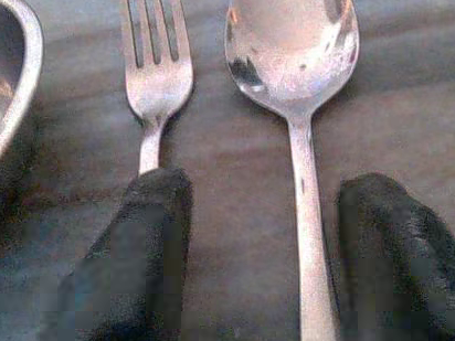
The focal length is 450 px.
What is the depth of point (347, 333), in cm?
9.1
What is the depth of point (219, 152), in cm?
12.6
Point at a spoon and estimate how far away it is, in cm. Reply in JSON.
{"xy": [291, 45], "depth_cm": 14.6}
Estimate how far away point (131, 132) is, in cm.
13.8
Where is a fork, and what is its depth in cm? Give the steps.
Position in the image: (158, 75)
Opposite edges: (125, 60), (188, 51)
Size in the image = √((188 − 125)² + (60 − 51)²) = 64 px
Real size ≈ 2.3 cm
Depth = focal length × real size / size in the image = 450 × 2.3 / 64 = 16.2 cm
